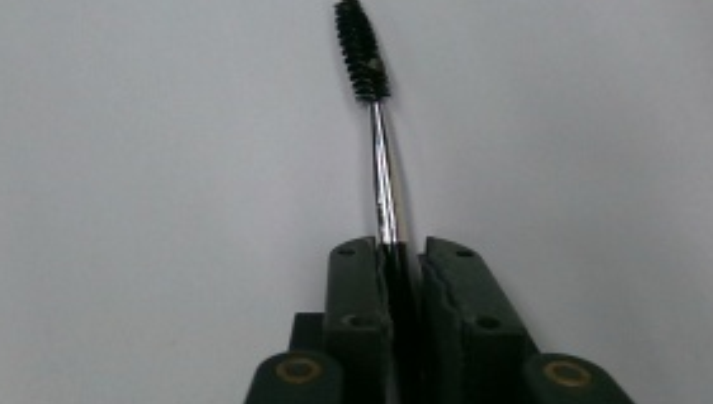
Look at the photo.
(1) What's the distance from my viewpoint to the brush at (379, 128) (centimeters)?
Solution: ~11.7cm
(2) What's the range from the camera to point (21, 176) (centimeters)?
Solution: ~11.7cm
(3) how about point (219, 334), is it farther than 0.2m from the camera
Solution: no
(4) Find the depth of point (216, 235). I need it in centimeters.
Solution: ~11.3cm
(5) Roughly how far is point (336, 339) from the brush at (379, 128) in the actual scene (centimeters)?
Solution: ~5.8cm
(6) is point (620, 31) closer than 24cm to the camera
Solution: yes
